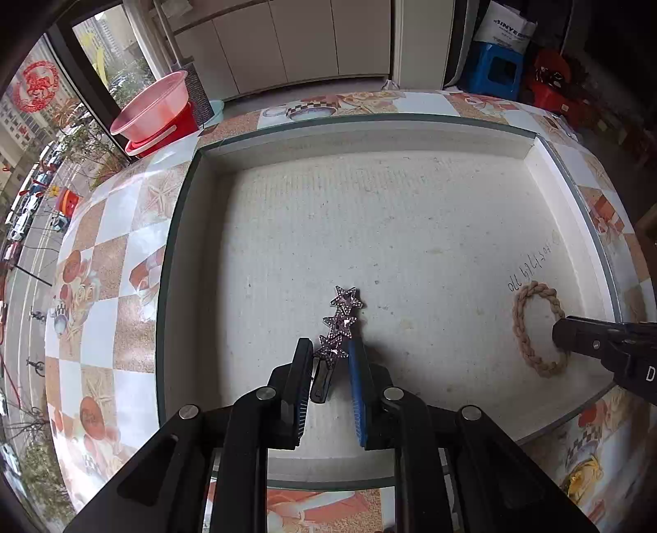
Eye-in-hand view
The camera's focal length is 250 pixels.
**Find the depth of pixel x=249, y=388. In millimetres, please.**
129 mm

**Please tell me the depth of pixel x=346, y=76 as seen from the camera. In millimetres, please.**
1094 mm

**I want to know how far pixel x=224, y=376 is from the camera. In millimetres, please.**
132 mm

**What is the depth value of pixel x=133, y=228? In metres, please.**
0.184 m

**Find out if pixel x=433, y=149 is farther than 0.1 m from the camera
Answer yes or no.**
yes

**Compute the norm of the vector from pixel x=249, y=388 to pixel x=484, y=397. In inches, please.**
5.3 in

